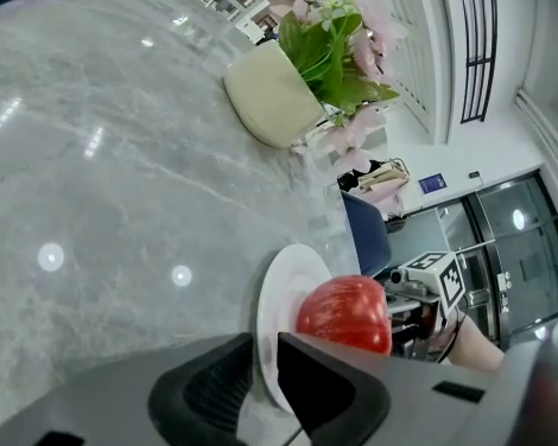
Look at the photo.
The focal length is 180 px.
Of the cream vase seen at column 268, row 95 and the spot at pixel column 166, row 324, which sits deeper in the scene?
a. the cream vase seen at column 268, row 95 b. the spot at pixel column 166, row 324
a
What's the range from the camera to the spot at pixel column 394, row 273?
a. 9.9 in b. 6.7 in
a
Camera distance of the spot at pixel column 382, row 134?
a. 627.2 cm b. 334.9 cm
b
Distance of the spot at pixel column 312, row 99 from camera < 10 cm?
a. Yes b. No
b
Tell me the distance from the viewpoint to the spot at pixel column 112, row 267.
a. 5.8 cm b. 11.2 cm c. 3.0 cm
a
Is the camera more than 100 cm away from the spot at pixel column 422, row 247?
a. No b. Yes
b
